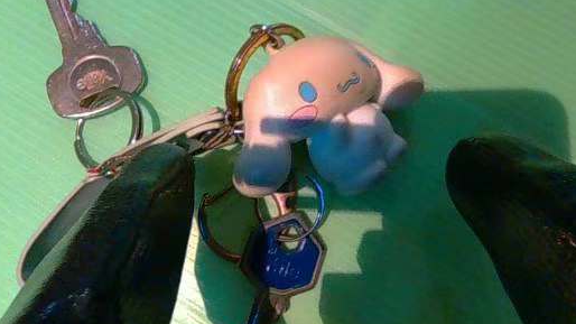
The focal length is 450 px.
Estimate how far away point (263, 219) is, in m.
0.12
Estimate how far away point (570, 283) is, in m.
0.07
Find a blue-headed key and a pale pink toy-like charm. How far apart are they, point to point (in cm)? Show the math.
Blue-headed key: at (284, 257), depth ~ 11.0 cm
Pale pink toy-like charm: at (323, 91), depth ~ 10.3 cm
Difference in the image plane ~ 4.1 cm
Depth difference = 11.0 - 10.3 = 0.7 cm
Straight-line distance = sqrt(difference in the image plane**2 + depth difference**2) = sqrt(4.1**2 + 0.7**2) = 4.2 cm
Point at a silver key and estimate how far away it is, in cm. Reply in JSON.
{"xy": [94, 66], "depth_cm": 12.6}
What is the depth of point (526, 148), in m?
0.08
